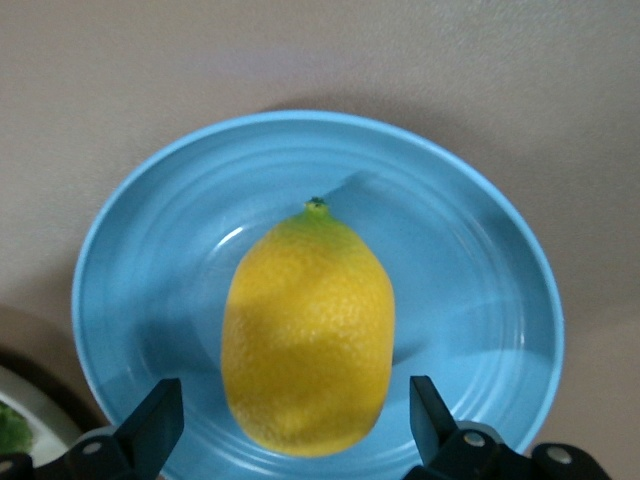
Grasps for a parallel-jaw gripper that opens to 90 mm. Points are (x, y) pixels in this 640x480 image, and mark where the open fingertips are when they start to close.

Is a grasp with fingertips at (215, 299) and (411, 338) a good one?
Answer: Yes

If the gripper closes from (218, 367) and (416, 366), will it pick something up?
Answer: Yes

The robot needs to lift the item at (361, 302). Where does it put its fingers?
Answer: [[205, 307], [422, 325]]

